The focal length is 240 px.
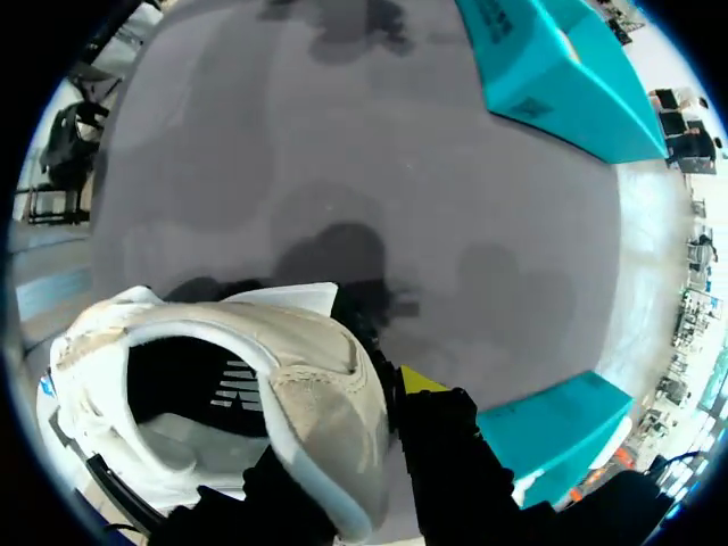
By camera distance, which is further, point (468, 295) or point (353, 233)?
point (468, 295)

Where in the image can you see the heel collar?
(323, 393)

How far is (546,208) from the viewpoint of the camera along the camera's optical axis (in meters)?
0.246

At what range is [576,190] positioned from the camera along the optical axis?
0.246 metres

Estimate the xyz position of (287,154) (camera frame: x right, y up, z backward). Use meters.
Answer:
(-0.092, 0.124, -0.201)

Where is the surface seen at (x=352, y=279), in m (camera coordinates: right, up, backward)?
(-0.027, 0.001, -0.235)

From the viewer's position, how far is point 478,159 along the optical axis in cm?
22.4

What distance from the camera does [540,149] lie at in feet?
0.750

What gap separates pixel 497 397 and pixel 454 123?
1.208 feet

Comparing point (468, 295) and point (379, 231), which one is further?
point (468, 295)

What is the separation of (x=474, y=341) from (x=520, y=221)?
15.5cm

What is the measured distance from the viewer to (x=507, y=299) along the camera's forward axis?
262mm

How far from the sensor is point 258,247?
217 mm

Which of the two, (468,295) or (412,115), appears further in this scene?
(468,295)

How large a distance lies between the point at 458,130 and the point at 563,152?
18.0 centimetres

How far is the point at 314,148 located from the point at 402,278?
158 millimetres

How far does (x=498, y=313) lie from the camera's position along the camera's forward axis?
0.264 meters

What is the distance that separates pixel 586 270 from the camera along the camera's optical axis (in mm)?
275
